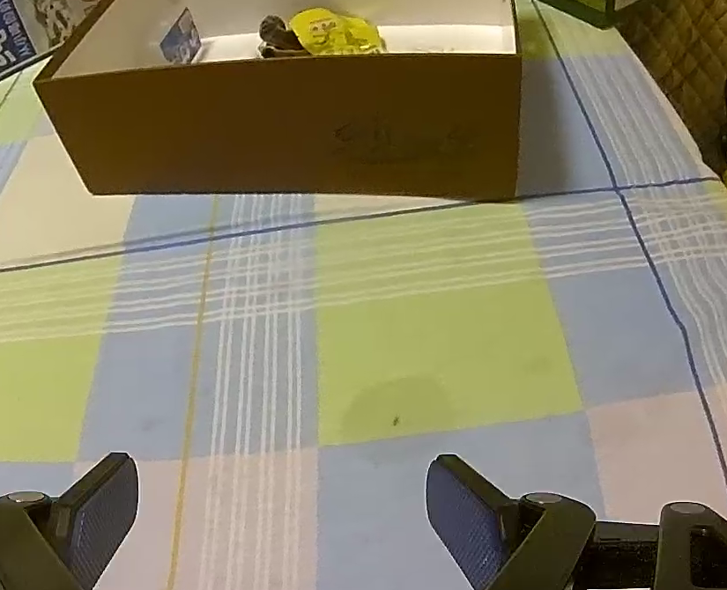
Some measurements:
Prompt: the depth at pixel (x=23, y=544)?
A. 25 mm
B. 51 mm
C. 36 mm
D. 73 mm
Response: D.

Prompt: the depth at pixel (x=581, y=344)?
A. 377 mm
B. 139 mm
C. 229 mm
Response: A.

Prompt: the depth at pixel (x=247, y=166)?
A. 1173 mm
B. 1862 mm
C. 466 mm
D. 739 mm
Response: C.

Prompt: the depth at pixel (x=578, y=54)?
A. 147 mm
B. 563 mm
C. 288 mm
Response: B.

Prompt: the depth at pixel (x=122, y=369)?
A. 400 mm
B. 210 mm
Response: A.

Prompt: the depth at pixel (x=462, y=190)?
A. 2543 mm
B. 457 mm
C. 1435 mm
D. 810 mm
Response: B.

